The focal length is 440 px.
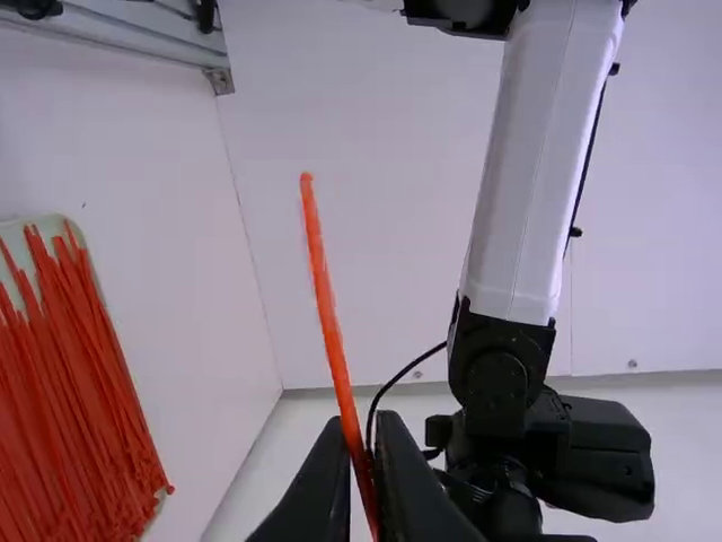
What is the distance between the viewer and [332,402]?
0.958 metres

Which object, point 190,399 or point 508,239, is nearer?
point 508,239

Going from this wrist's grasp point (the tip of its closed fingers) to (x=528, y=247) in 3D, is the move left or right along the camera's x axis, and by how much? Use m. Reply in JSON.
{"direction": "right", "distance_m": 0.096}

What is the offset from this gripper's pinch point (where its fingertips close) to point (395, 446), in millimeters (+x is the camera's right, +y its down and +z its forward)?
(5, -5, -18)

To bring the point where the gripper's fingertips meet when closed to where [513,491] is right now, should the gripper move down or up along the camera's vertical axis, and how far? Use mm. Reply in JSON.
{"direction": "down", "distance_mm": 89}

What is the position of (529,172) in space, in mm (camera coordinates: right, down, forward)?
(95, -59, 250)

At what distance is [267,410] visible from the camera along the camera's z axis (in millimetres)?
902

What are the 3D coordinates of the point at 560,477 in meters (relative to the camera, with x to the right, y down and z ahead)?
(0.127, 0.129, 0.282)

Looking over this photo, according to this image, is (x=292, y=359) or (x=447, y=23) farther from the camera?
(x=292, y=359)

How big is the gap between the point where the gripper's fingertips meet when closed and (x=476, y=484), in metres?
0.203

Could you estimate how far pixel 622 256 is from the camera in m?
0.777

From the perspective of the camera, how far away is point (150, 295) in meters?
0.572

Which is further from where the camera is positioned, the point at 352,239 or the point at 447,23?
the point at 352,239

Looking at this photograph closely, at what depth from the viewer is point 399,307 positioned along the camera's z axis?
0.877 m

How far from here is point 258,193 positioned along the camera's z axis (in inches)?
32.80

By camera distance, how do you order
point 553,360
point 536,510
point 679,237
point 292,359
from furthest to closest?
point 292,359 > point 553,360 > point 679,237 > point 536,510

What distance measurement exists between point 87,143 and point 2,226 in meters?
0.147

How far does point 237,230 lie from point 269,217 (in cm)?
6.4

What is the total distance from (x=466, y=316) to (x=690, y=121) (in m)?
0.671

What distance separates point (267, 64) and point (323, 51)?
0.099m

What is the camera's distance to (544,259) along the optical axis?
0.847 ft

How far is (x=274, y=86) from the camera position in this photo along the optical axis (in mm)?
767

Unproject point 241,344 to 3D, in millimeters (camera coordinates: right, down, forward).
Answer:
(-221, 126, 812)

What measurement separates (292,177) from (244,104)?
15.2 centimetres

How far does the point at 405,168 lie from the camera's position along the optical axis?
0.782 metres

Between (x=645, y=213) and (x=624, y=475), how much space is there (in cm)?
61.0

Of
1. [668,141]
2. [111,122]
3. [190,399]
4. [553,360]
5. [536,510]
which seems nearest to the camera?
[536,510]
